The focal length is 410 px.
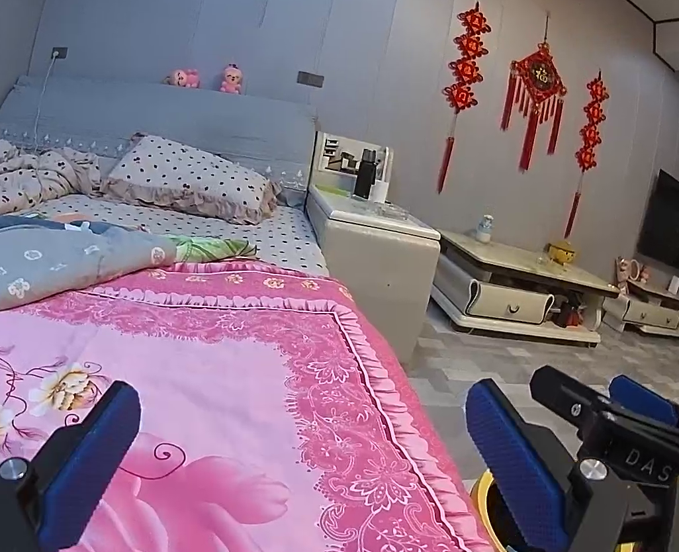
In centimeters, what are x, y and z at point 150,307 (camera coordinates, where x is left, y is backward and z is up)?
(34.3, -68.5, -5.9)

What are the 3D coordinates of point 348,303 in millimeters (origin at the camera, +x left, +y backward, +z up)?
(-20, -881, -59)

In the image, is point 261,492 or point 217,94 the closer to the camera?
point 261,492

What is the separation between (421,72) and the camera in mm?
2387

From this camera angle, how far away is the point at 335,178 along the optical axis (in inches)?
88.89

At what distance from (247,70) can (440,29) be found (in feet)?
4.30

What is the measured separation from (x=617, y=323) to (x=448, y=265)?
6.666 ft

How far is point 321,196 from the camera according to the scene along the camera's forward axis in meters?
1.81

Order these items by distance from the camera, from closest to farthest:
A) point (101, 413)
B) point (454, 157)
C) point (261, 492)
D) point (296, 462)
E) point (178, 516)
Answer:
1. point (101, 413)
2. point (178, 516)
3. point (261, 492)
4. point (296, 462)
5. point (454, 157)

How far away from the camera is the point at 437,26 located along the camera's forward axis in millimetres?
2297

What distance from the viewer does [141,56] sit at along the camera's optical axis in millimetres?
2050

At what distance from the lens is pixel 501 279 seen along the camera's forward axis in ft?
7.42

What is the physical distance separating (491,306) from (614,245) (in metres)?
1.94

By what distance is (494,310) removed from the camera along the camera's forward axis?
7.301 ft

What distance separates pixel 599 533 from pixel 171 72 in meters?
2.67

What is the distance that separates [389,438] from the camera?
481 millimetres

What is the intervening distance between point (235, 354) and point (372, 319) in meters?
1.00

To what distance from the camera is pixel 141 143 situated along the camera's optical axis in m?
1.75

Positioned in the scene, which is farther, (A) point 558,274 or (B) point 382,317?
(A) point 558,274

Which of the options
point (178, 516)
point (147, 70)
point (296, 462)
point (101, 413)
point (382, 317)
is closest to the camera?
point (101, 413)

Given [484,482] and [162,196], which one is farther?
[162,196]

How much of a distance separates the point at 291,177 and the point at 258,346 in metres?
1.60

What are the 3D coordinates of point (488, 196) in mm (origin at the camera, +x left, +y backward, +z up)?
(-1072, -2736, 560)
